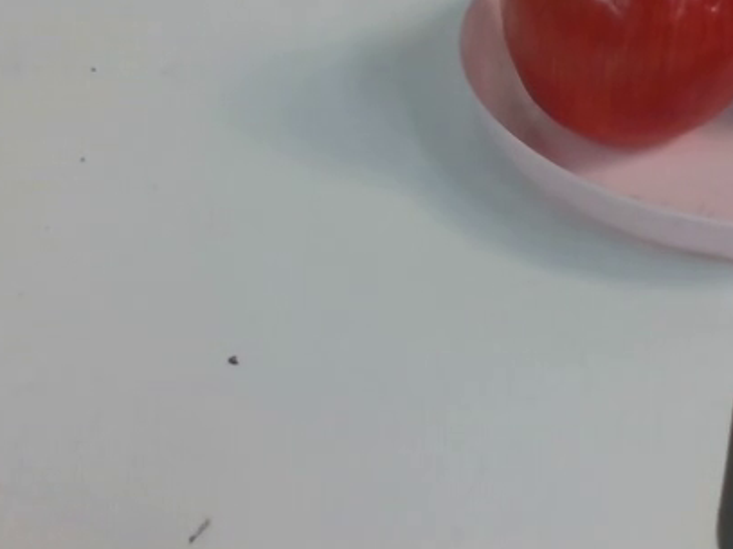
**Question:** closest to cam between the surface at (x=150, y=35) and the surface at (x=213, y=296)?
**Answer:** surface at (x=213, y=296)

**Question:** The surface at (x=535, y=414) — depth (millimetres)? No need to be exact. Just the number.
**Answer:** 270

**Question:** What's the depth of the surface at (x=368, y=222) in this frame (millimetres)? No need to be exact. Just the number.
**Answer:** 327

**Question:** Report the depth value at the surface at (x=550, y=216). (in millimetres) No need to be exact. Just the number.
**Answer:** 322

**Question:** What distance separates the surface at (x=146, y=99) from the camera (millimetres)? No need to be exact. Just the number.
**Answer:** 382

**Question:** What's the depth of the surface at (x=359, y=279) in this frame (millimetres)? No need to be exact. Just the number.
**Answer:** 309

